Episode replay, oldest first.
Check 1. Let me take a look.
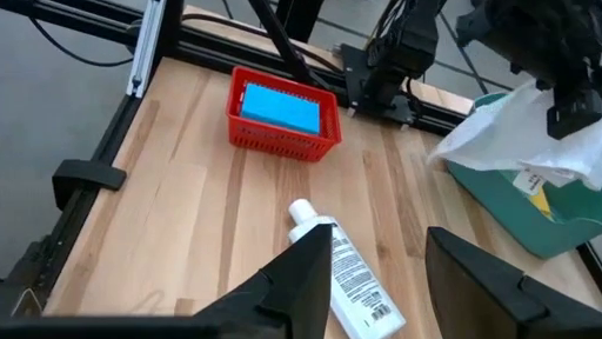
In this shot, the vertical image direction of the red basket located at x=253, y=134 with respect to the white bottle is up.
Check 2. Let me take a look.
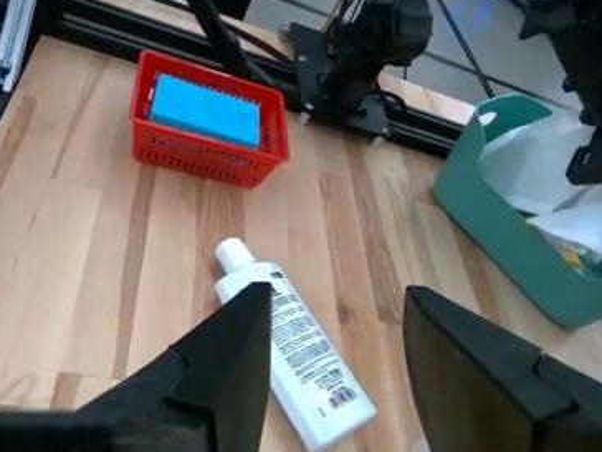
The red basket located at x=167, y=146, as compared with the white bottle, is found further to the left in the image.
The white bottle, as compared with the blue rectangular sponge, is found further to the right in the image.
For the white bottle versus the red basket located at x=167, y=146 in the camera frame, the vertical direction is down.
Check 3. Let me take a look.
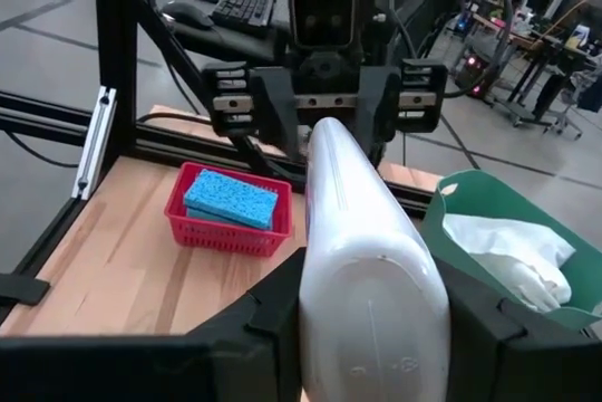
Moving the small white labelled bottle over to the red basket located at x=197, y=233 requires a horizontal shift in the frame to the left.
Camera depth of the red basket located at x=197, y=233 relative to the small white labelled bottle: farther.
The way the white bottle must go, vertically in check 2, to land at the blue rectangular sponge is up.
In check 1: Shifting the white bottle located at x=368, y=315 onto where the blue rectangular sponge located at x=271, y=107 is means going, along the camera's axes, 5 inches to the left, 9 inches up and 5 inches forward.
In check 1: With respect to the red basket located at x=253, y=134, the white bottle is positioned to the right in the frame.
